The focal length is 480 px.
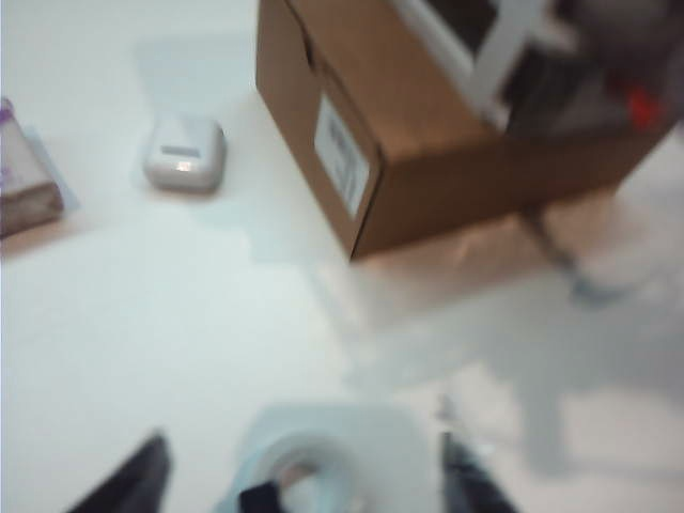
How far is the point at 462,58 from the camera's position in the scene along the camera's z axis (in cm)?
25.3

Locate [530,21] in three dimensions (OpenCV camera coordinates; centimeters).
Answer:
(7.7, -10.1, 20.9)

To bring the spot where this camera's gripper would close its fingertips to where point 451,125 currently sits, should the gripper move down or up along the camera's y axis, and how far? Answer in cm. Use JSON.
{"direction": "up", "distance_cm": 10.3}

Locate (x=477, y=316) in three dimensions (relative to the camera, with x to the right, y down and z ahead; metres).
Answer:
(0.073, 0.034, 0.282)

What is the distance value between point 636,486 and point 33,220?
34.2 centimetres

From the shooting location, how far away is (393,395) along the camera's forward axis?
246mm

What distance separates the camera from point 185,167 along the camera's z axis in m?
0.282

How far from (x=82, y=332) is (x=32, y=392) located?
3.3cm

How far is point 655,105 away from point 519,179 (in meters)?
0.078

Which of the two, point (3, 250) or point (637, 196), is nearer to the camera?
point (3, 250)

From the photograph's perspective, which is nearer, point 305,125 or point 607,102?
point 607,102

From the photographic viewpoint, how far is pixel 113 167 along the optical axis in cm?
29.6

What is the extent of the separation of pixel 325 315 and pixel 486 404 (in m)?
0.096

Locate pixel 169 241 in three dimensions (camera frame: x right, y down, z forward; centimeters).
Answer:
(-10.2, -0.9, 27.4)

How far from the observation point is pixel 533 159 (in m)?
0.280

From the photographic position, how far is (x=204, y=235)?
11.02 inches

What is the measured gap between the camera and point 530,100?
0.228 meters

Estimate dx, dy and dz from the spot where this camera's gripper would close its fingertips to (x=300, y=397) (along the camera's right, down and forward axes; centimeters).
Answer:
(-1.5, 3.0, 14.2)

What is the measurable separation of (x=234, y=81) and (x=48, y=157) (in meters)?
0.137

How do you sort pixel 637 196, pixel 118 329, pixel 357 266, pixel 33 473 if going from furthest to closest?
1. pixel 637 196
2. pixel 357 266
3. pixel 118 329
4. pixel 33 473

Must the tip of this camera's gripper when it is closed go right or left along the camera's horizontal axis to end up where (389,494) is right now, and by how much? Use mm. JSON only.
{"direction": "right", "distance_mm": 27}

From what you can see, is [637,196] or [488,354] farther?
[637,196]

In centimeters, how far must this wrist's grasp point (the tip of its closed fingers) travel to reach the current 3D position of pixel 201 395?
15.0

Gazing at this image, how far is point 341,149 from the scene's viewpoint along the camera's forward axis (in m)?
0.257

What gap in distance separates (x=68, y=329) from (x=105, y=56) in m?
0.216

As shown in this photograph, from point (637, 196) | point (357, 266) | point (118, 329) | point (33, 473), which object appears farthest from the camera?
point (637, 196)

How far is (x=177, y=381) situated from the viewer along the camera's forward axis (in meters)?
0.232
